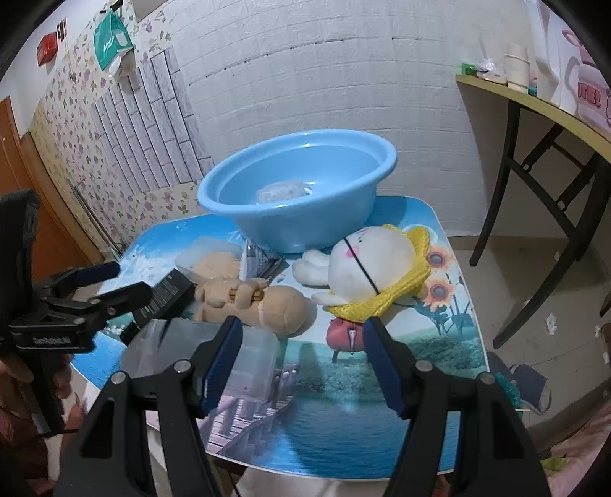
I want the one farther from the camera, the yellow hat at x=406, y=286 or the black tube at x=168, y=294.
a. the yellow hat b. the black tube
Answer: b.
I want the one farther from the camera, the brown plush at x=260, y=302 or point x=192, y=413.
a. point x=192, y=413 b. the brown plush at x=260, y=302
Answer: b.
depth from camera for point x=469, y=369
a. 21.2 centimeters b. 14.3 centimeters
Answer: b.
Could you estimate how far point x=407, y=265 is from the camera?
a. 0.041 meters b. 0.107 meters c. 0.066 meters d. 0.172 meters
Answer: d.
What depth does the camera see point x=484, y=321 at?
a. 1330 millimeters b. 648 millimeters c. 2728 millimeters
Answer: b.
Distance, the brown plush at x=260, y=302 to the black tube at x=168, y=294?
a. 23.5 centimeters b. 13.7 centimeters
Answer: b.
